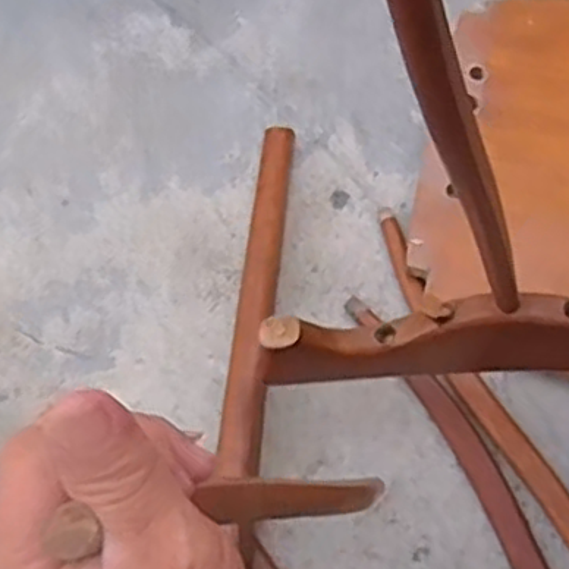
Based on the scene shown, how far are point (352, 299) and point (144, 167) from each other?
268 mm

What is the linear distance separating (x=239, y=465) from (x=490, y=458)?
8.61 inches

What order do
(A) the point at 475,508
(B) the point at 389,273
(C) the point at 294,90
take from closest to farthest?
1. (A) the point at 475,508
2. (B) the point at 389,273
3. (C) the point at 294,90

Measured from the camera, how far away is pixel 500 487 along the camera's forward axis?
29.56 inches

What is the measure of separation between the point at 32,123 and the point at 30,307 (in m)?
0.212

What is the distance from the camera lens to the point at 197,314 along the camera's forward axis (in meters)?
0.856

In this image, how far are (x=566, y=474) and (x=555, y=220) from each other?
0.788 ft

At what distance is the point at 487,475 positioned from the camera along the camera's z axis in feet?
2.480

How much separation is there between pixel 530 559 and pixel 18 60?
0.749 m

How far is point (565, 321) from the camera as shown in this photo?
23.96 inches

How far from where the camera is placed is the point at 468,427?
77.2 centimetres

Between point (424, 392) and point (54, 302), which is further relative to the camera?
point (54, 302)

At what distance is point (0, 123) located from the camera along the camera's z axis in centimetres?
96.9

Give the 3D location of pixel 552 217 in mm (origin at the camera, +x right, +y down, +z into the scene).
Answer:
(263, -65, 824)

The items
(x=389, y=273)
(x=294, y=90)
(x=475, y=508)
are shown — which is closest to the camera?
(x=475, y=508)

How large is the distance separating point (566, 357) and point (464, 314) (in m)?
0.087

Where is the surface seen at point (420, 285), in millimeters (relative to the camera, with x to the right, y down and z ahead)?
(132, 0, 830)

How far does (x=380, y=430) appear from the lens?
0.791m

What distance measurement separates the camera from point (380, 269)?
856 millimetres

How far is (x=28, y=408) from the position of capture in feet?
2.760

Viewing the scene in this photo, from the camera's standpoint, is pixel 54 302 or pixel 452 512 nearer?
pixel 452 512

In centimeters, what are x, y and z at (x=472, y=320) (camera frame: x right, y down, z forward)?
(13.9, 2.6, 62.6)
